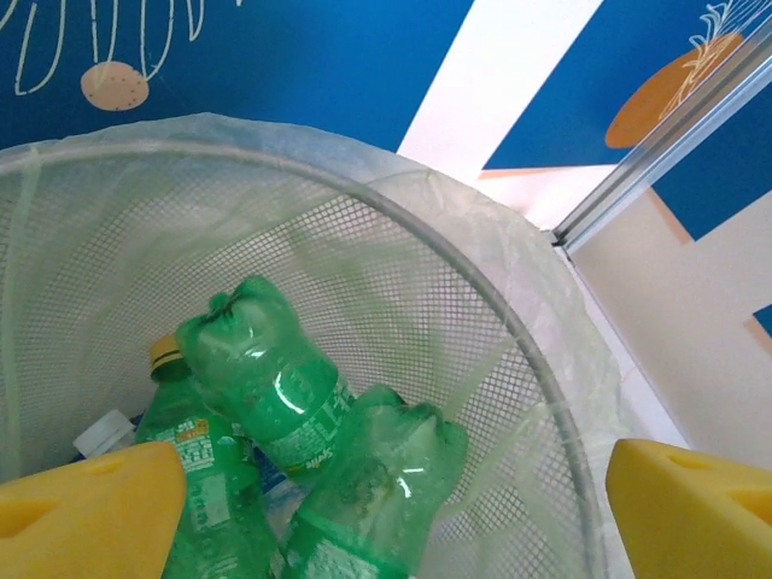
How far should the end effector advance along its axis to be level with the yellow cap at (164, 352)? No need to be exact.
6 inches forward.
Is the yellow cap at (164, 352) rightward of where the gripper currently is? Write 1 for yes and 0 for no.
0
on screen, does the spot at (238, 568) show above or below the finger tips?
Below.
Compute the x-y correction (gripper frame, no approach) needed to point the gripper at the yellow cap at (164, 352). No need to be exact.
5 inches left and 3 inches down.
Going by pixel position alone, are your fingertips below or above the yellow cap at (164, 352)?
Below.
